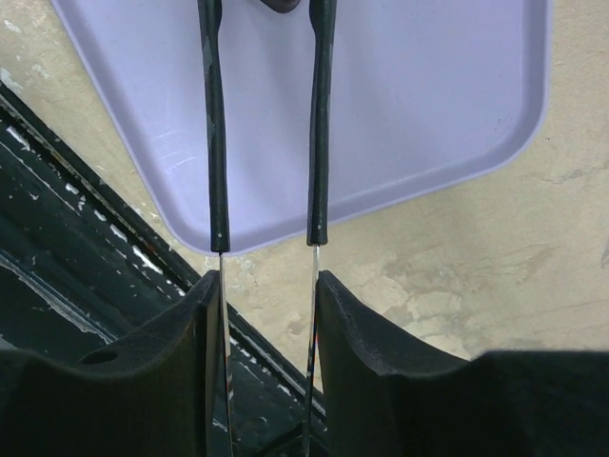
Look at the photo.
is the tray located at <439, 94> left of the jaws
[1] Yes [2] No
2
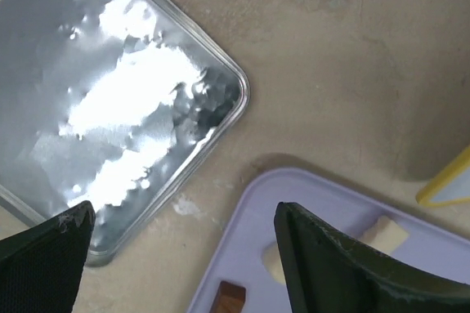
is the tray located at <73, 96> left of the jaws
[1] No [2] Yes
2
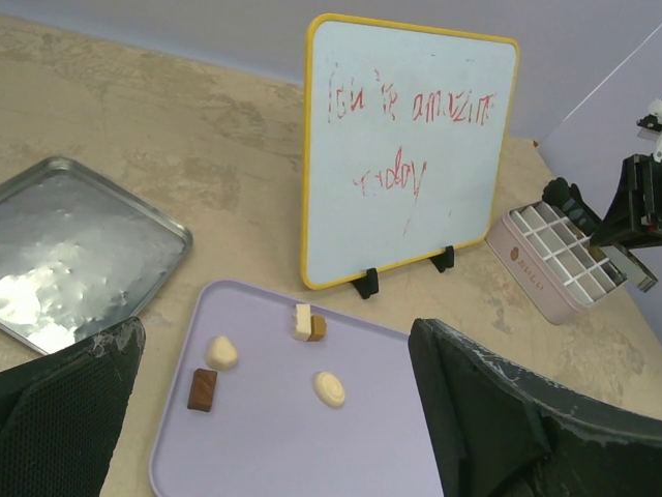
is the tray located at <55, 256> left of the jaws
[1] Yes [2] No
1
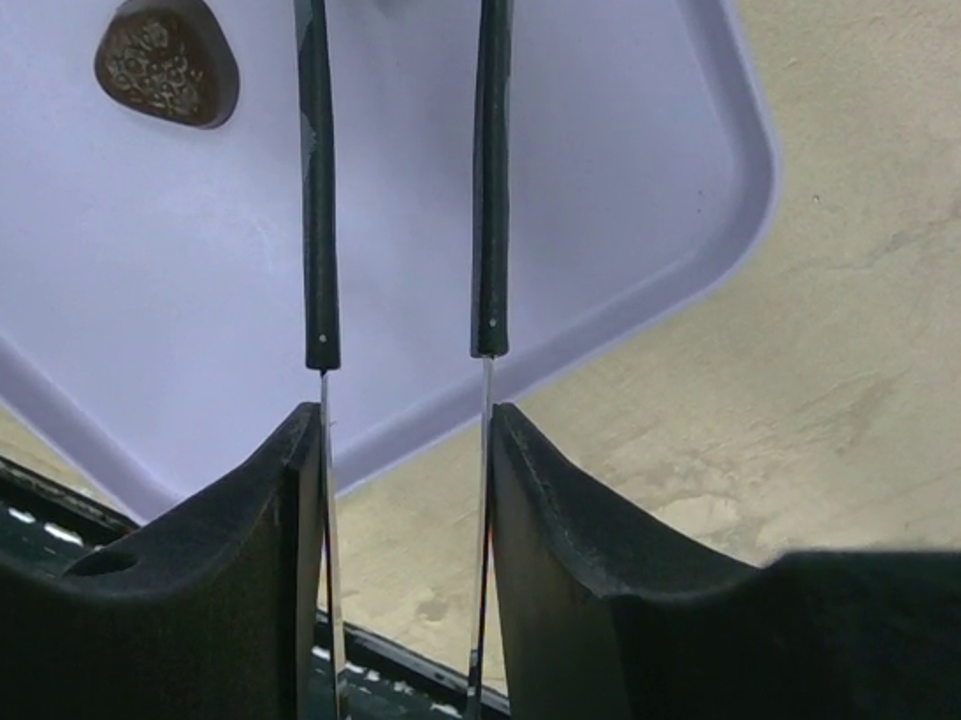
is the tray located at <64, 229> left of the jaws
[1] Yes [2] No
1
